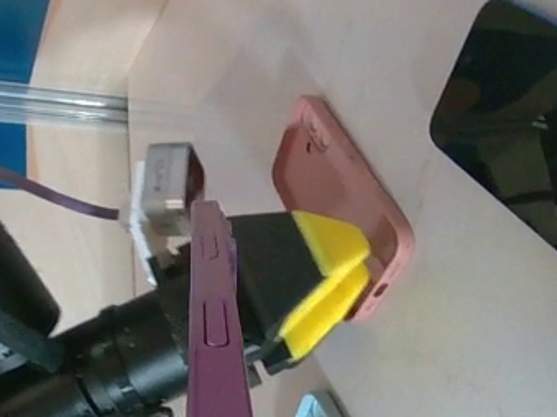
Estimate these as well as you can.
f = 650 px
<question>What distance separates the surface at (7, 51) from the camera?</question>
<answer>~0.806 metres.</answer>
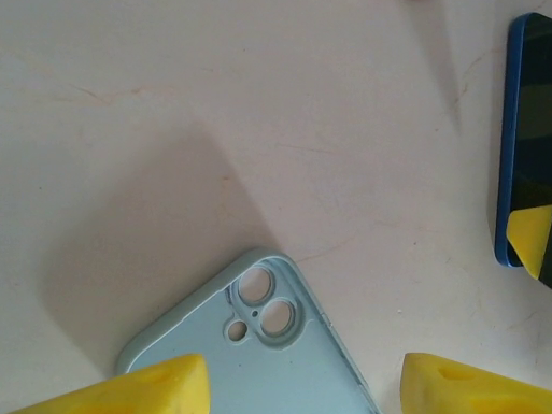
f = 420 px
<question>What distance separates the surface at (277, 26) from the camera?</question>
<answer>~0.167 metres.</answer>
